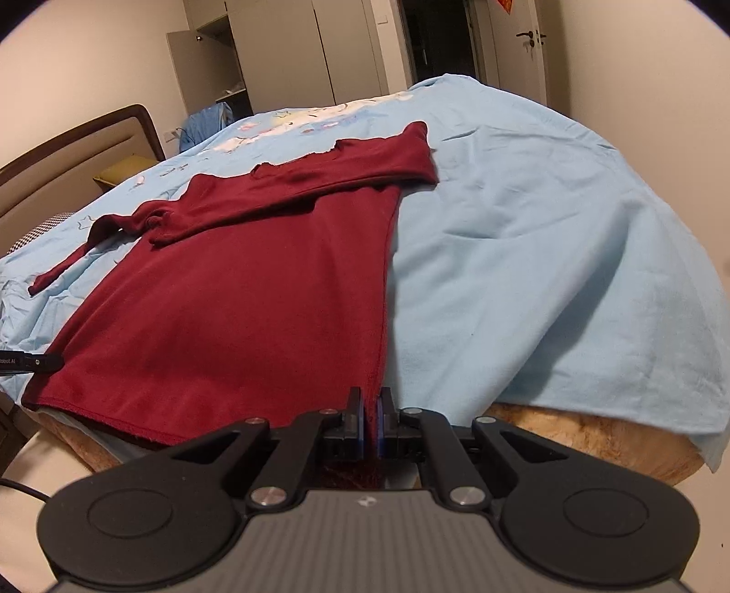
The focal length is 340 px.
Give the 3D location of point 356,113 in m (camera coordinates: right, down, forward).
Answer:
(-0.047, -0.680, 0.997)

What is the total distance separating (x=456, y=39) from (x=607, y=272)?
462.8cm

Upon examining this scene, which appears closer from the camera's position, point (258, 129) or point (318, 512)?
point (318, 512)

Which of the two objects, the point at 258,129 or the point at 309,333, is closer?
the point at 309,333

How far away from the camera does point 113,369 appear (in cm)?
21.1

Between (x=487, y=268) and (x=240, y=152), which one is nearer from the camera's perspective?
(x=487, y=268)

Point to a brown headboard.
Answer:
(91, 137)

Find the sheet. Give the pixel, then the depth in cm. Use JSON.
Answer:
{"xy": [547, 255], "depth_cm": 20.4}

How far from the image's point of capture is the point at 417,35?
3.053 m

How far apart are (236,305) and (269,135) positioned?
108.5 cm

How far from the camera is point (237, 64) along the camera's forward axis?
2.831 m

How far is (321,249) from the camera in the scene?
0.262 meters

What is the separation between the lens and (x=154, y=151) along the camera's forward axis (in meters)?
1.855

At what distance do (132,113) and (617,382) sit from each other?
275.3 cm

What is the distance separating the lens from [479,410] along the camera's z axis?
144 mm

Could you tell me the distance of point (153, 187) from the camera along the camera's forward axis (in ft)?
2.947

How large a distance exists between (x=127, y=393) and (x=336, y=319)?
0.540ft

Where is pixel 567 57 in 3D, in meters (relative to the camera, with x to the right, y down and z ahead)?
(1.428, -1.865, 1.585)

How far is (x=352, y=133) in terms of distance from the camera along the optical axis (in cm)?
65.3
